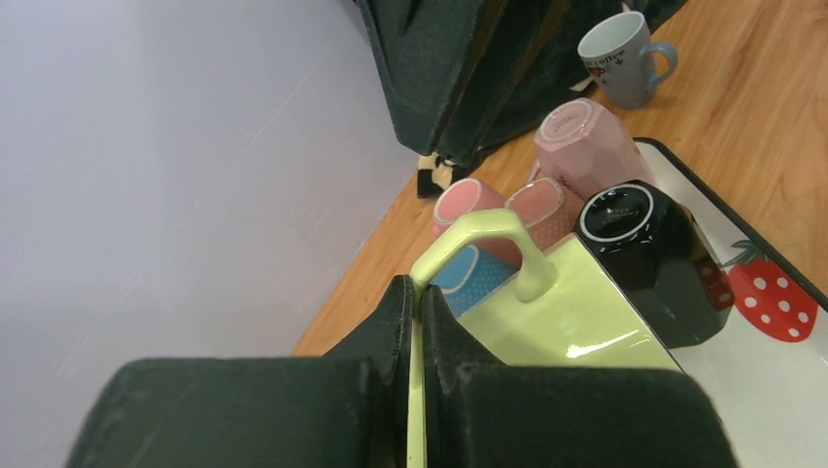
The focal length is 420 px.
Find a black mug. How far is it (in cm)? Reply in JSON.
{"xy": [642, 236], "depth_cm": 24.8}
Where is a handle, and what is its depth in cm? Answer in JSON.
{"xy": [659, 48], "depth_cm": 41.4}
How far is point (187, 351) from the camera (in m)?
0.57
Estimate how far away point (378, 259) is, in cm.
64.7
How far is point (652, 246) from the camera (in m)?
0.25
